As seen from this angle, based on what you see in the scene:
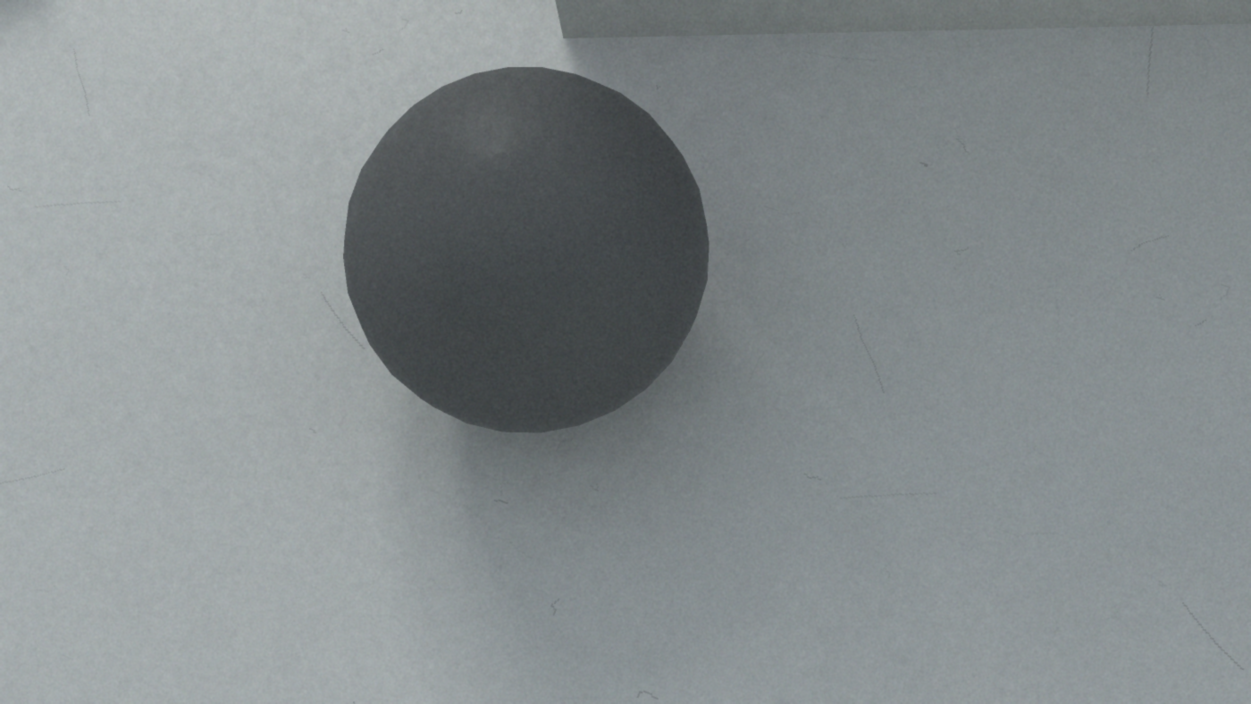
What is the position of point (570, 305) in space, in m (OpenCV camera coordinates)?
(-0.008, -0.007, 0.327)

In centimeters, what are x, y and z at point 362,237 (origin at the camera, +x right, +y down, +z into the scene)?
(-3.9, -1.7, 33.7)

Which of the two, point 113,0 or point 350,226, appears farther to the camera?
point 113,0

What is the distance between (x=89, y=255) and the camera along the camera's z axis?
392 mm

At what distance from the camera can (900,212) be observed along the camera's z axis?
381mm

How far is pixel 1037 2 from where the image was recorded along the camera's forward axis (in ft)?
1.267

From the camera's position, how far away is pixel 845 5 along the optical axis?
1.277 feet

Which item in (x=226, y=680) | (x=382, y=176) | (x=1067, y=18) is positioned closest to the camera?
(x=382, y=176)

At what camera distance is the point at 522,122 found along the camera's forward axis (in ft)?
1.083

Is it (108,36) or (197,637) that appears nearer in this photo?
(197,637)

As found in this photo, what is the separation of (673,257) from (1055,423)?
72mm

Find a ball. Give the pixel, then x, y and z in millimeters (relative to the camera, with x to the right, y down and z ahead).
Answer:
[525, 249], at (-14, -15, 324)

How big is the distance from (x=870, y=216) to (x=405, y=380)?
0.287 ft

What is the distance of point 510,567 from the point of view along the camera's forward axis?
0.361 meters

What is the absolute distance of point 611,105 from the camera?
1.112 ft

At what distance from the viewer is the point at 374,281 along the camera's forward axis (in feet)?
1.099

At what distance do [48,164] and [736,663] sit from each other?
153 millimetres

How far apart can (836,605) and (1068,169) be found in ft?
0.284
